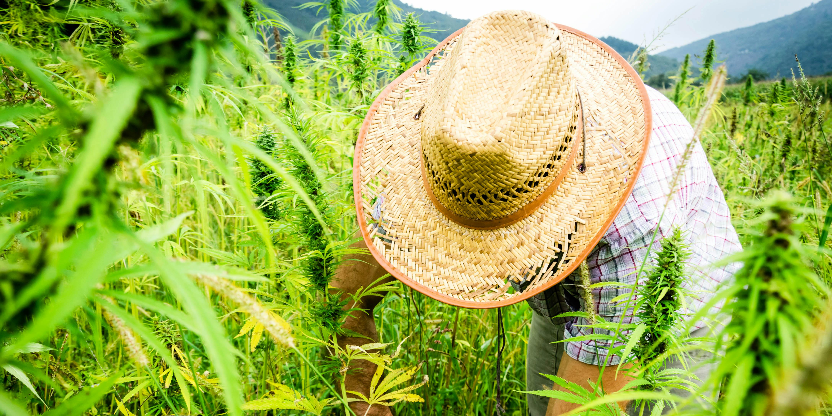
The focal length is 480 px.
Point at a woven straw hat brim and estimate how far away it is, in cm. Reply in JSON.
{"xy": [525, 239], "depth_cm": 54.4}
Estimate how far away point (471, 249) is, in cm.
56.5
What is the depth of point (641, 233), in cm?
53.7
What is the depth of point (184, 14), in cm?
22.0
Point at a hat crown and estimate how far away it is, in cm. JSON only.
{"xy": [498, 116], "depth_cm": 49.9}
